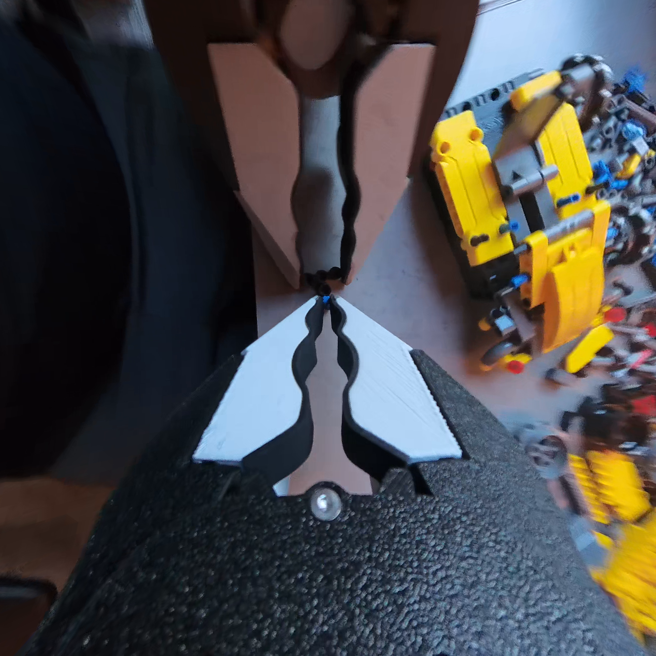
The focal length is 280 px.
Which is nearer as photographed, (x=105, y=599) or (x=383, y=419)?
(x=105, y=599)

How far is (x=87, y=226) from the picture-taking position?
18.7 cm

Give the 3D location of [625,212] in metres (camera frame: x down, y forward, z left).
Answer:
(-0.064, 0.151, -0.164)

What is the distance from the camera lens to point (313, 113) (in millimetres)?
157

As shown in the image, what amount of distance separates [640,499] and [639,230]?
18.9cm

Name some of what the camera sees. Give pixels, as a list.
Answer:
- tiny blue pin (325, 300)

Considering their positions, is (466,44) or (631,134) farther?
(631,134)

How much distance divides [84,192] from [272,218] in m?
0.161

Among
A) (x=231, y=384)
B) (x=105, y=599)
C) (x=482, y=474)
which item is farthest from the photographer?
(x=231, y=384)

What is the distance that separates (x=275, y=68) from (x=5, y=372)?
0.708 ft

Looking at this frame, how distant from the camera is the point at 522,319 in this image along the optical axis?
0.148 m

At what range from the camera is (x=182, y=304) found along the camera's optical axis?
9.74 inches

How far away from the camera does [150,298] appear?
0.782 feet

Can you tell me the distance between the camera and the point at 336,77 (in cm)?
12.0

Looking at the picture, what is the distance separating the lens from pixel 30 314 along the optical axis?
161 millimetres

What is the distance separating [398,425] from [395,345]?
0.116 ft

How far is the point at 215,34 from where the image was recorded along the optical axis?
0.249 ft

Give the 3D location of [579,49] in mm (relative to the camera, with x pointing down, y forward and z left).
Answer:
(-175, 173, -159)
